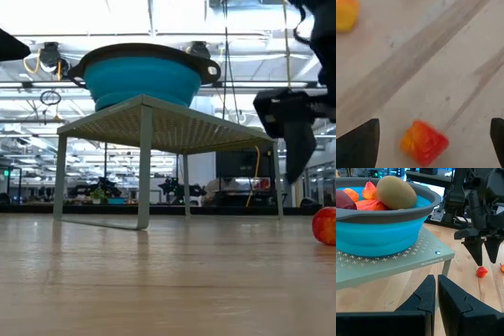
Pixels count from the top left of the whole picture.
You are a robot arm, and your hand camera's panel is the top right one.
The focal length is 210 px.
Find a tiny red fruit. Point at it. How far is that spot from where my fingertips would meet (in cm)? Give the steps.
Where the fingertips would meet: at (434, 127), depth ≈ 10.9 cm
Tiny red fruit: at (424, 143), depth ≈ 12.5 cm
Ahead = object depth - fingertip depth = 12.5 - 10.9 = 1.6 cm
Right of the fingertips ≈ -0.5 cm
Down from the fingertips ≈ 1.2 cm
Distance = √(ahead² + right² + down²) = √(1.6² + (-0.5)² + 1.2²) = 2.1 cm
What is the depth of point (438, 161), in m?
0.145
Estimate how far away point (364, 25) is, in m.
0.171
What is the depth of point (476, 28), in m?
0.185
